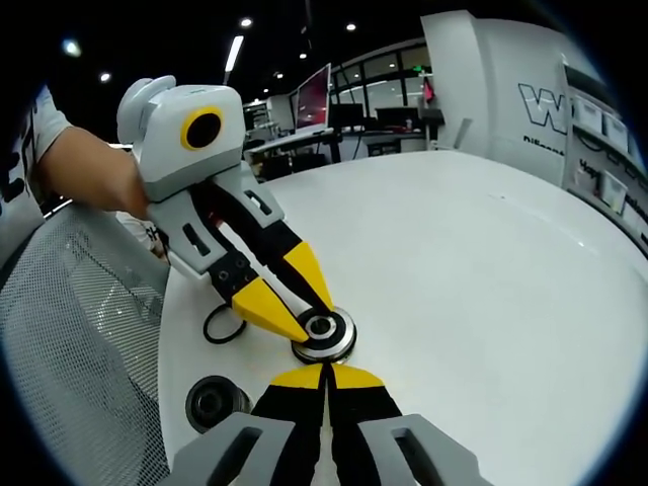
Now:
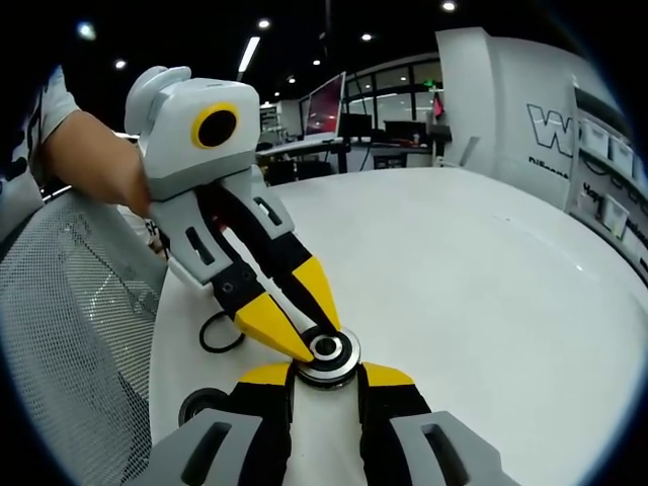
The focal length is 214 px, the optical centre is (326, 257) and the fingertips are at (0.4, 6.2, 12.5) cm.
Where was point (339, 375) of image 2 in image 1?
[335, 352]
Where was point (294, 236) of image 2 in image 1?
[284, 223]
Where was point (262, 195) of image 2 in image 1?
[252, 188]
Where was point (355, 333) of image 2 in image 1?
[348, 312]
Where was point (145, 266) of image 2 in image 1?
[148, 271]
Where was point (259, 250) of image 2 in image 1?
[252, 239]
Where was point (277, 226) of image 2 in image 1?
[268, 215]
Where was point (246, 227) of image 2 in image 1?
[239, 219]
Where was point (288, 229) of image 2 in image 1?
[278, 217]
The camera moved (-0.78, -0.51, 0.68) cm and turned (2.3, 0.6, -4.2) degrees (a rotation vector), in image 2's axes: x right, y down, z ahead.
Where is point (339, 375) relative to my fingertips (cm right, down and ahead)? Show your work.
Match in image 1: (335, 352)
Lens distortion: too large to triangulate
Depth by eye ≈ 10.7 cm
Right of the camera ≈ 0.8 cm
Down from the camera ≈ 6.6 cm
From the fingertips = (right, down, depth) - fingertips = (0.8, 6.6, 10.7) - (0.4, 6.2, 12.5) = (0.4, 0.4, -1.8) cm
Is that point where the fingertips would close? yes
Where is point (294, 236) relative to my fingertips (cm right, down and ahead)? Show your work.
Match in image 1: (284, 223)
Lens distortion: small
Without the rotation = (284, 223) rotated by (-2.3, -0.6, 4.2) degrees = (284, 229)
Parallax in x = 284 - 294 = -10 px
Pixels from centre = 284 - 326 = -42 px
Depth = (focal length · move right - pixels from centre · move ahead) / parallax = (214 · (-0.78) - (-42) · 0.68) / (-10) = (-166.92 - (-28.56)) / (-10) = -138.36 / (-10) = 13.8 cm
Right of the camera = (x - centre x) · depth / focal length = (294 - 326) · 13.8 / 214 = -2.1 cm
Down from the camera = (y - centre y) · depth / focal length = (236 - 257) · 13.8 / 214 = -1.4 cm
From the fingertips = (right, down, depth) - fingertips = (-2.1, -1.4, 13.8) - (0.4, 6.2, 12.5) = (-2.5, -7.6, 1.3) cm
Is that point where the fingertips would close? no
